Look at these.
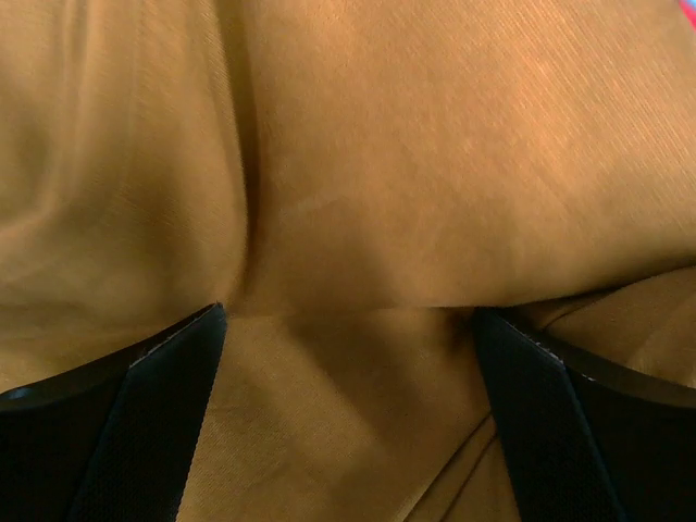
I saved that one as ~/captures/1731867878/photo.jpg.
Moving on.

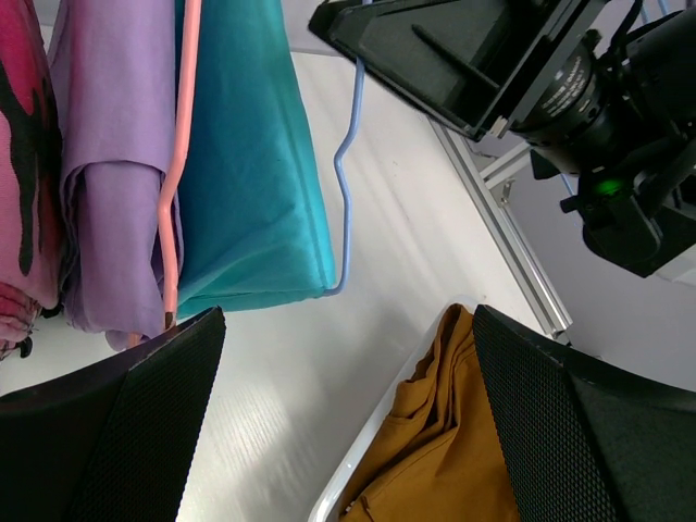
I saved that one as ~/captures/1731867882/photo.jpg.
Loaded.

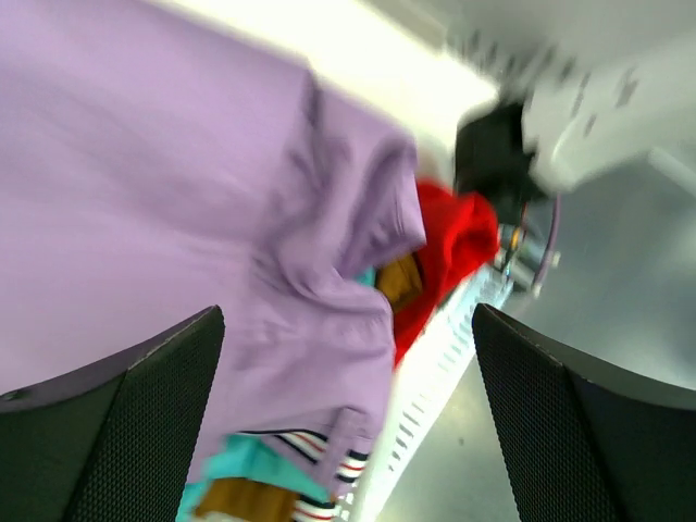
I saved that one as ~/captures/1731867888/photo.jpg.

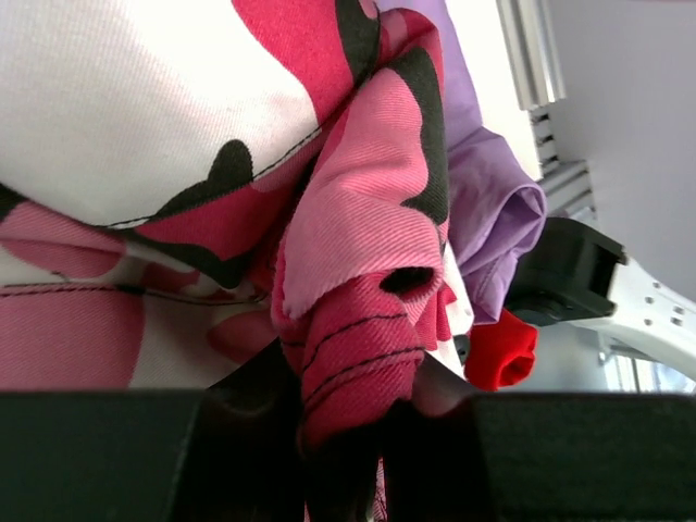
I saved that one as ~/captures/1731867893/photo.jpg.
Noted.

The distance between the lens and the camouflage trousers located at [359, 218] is 82 mm.
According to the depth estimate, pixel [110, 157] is 84 mm from the camera.
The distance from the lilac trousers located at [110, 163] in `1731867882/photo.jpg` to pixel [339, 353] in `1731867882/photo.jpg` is 383 mm.
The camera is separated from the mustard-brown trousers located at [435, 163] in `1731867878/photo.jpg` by 110 mm.
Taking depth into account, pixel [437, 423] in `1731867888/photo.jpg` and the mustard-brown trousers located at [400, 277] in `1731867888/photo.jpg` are 184 mm apart.
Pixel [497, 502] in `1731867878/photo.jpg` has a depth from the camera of 121 mm.
